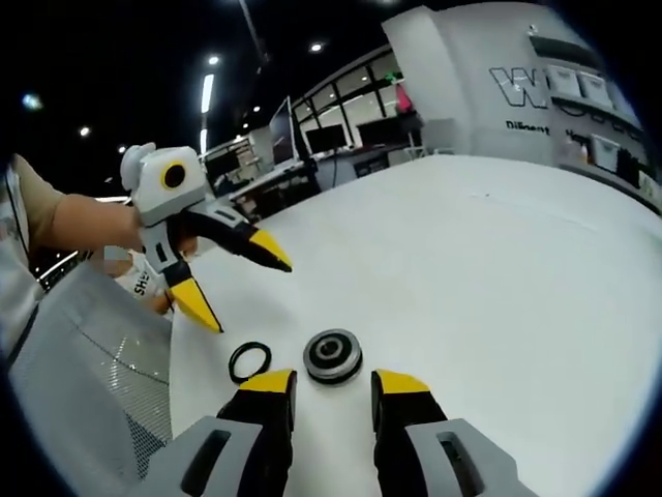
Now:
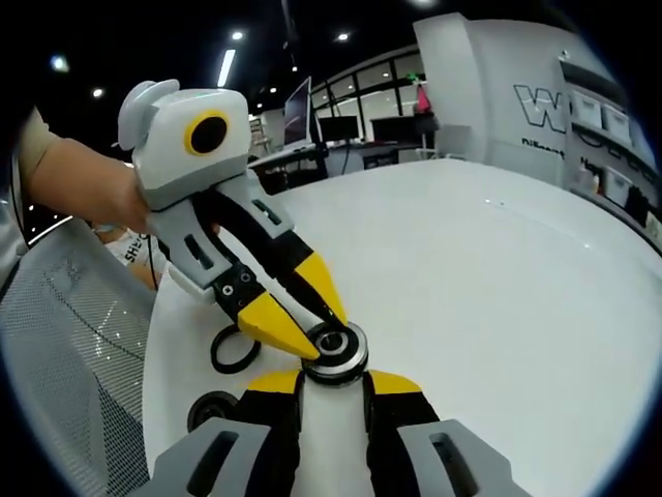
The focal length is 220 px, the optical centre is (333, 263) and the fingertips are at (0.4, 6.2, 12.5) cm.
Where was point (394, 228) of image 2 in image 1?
[383, 235]
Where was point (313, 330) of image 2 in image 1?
[314, 339]
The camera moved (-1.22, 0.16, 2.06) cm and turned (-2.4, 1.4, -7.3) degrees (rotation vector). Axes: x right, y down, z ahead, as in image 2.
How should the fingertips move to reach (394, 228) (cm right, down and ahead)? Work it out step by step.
Same point in image 1: (383, 235)
Lens distortion: too large to triangulate
Depth ≈ 28.2 cm
Right of the camera ≈ 8.1 cm
Down from the camera ≈ -4.7 cm
Offset = (right, down, depth) - fingertips = (8.1, -4.7, 28.2) - (0.4, 6.2, 12.5) = (7.7, -10.9, 15.7) cm
Is that point where the fingertips would close? no
